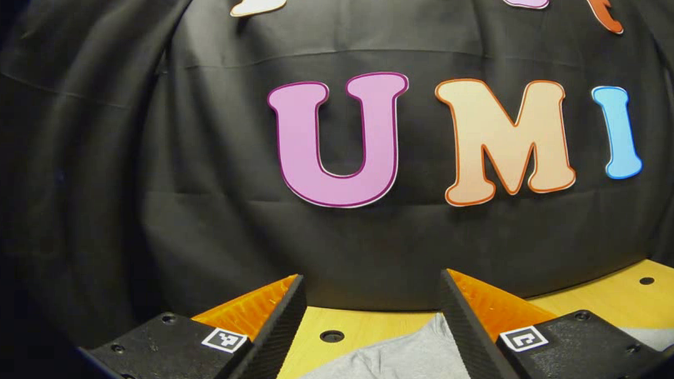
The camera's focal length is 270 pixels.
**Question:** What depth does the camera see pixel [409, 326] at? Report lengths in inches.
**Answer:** Approx. 20.2 in.

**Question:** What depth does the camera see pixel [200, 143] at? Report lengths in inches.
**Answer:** Approx. 23.5 in.

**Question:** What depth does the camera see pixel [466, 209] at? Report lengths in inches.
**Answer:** Approx. 20.1 in.

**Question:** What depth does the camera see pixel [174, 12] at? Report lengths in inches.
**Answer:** Approx. 20.6 in.

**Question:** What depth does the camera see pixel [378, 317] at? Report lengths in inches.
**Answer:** Approx. 22.3 in.

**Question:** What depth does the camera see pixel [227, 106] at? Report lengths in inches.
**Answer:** Approx. 23.0 in.

